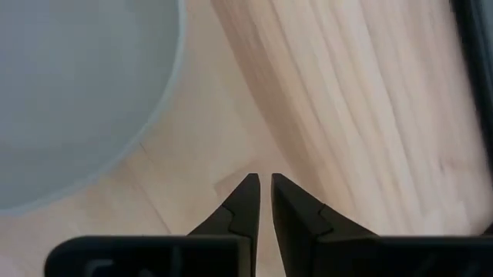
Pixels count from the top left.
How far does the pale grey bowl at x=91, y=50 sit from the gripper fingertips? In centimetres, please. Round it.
15
